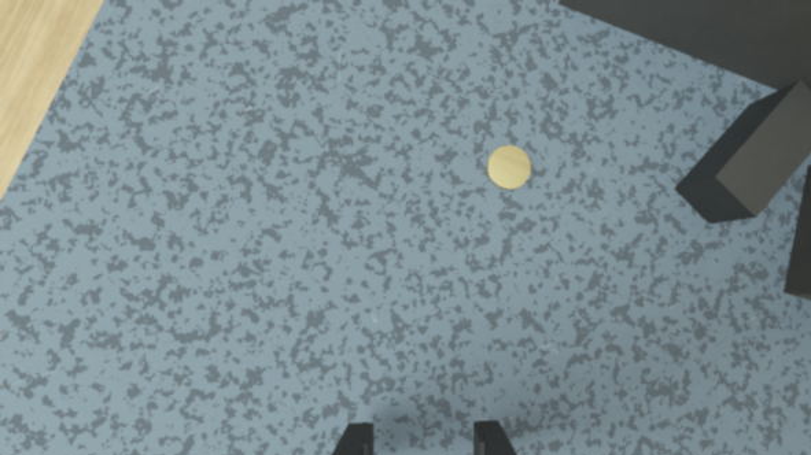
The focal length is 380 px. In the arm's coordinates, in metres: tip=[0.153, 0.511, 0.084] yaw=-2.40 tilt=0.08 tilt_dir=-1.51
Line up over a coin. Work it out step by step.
Coin: at (508, 167)
Where the gripper would land: (422, 434)
Gap right in the picture ≈ 0.039 m
Gap up in the picture ≈ 0.118 m
Picture right, in the arm's axes = (cos(yaw), sin(yaw)) = (cos(-2.40), sin(-2.40)) = (-0.737, -0.675)
Picture up, in the arm's axes = (-sin(yaw), cos(yaw)) = (0.675, -0.737)
Move = gap right · picture right + gap up · picture up = 0.039 · (-0.737, -0.675) + 0.118 · (0.675, -0.737) = (0.051, -0.113) m
Goal = tip + move = (0.153, 0.511) + (0.051, -0.113) = (0.204, 0.398) m
Distance to move = √(0.051² + (-0.113)²) = 0.124 m
Lined up already (within 0.02 m)? 0.124 ≥ 0.02, so no
